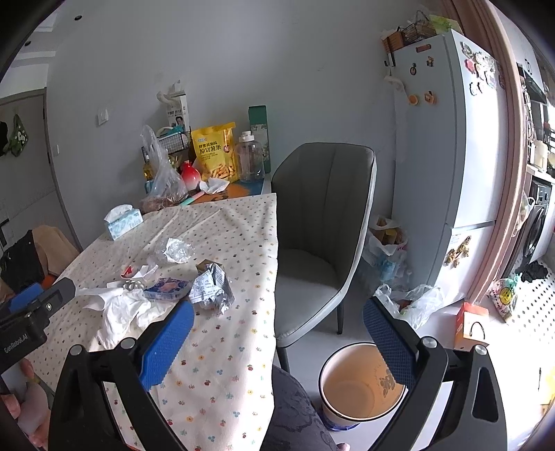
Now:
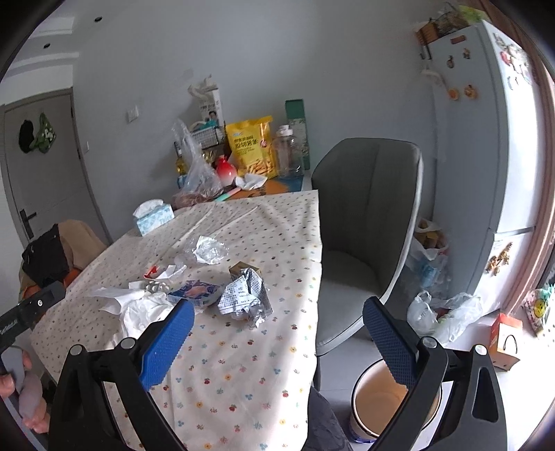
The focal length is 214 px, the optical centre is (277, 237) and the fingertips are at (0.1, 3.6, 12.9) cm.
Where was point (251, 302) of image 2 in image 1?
[216, 292]
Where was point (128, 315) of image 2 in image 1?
[111, 310]
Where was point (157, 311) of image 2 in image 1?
[135, 306]
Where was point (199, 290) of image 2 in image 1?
[171, 286]
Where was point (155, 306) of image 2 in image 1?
[133, 302]
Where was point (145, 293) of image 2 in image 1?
[124, 291]
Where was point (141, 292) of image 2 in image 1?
[120, 289]
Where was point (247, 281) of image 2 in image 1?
[212, 274]
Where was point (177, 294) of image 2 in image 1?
[152, 289]
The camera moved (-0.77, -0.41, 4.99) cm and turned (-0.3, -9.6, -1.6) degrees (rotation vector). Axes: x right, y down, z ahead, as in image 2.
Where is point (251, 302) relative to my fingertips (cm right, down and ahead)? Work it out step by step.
Match in image 1: (216, 292)
Lens distortion: small
Corrected for the turn = (216, 292) rotated by (0.3, 9.6, 1.6) degrees = (252, 288)
Disparity in y = 288 - 302 = -14 px
Pixels from centre = 288 - 237 = 51 px
Depth = (focal length * move down - pixels from centre * move ahead) / disparity = (214 * (-0.41) - 51 * 4.99) / (-14) = (-87.74 - 254.49) / (-14) = -342.23 / (-14) = 24.4 cm
Right of the camera ~ -3.1 cm
Down from the camera ~ 7.7 cm
From the fingertips = (right, down, depth) - fingertips = (-3.1, 7.7, 24.4) - (0.1, 3.6, 12.9) = (-3.2, 4.1, 11.5) cm
Would the fingertips close on that exact spot? no
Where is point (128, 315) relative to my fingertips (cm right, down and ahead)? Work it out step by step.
Match in image 1: (111, 310)
Lens distortion: too large to triangulate
Depth ~ 22.4 cm
Right of the camera ~ -20.3 cm
Down from the camera ~ 10.5 cm
From the fingertips = (right, down, depth) - fingertips = (-20.3, 10.5, 22.4) - (0.1, 3.6, 12.9) = (-20.4, 6.9, 9.5) cm
Would the fingertips close on that exact spot? no
